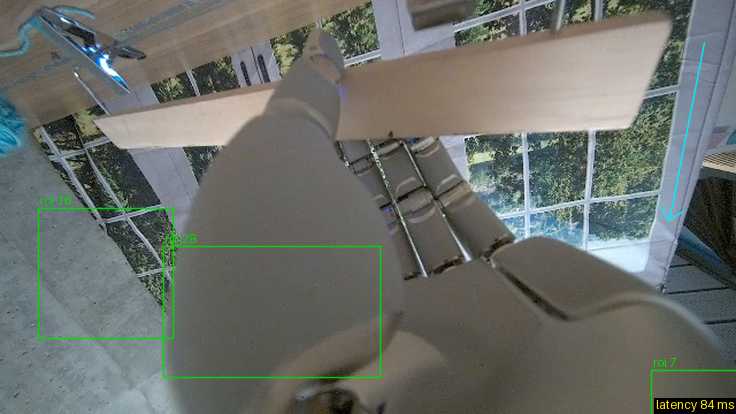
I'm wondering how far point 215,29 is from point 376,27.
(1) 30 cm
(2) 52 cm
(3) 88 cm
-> 1
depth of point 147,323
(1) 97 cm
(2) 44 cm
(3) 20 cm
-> 1
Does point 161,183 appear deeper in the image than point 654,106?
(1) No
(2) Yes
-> 2
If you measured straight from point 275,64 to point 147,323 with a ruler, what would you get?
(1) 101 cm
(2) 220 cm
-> 1
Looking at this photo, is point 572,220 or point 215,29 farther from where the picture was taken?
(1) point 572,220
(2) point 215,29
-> 1
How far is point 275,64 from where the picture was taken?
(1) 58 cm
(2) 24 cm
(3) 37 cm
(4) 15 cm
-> 1
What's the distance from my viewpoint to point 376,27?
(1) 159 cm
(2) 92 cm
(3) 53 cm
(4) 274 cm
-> 3
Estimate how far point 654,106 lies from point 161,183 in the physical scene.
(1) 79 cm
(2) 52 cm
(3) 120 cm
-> 3
